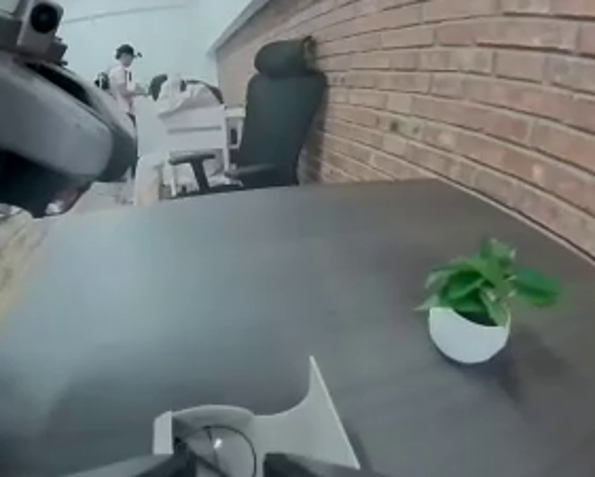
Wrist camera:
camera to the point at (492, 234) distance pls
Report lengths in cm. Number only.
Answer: 49
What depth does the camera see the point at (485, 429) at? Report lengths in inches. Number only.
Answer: 7
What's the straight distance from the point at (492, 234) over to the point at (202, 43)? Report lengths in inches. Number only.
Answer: 185
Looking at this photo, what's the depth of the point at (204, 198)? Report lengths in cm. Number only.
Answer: 57
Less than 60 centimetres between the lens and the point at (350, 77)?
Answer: nope
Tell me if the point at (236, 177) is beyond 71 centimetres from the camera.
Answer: yep
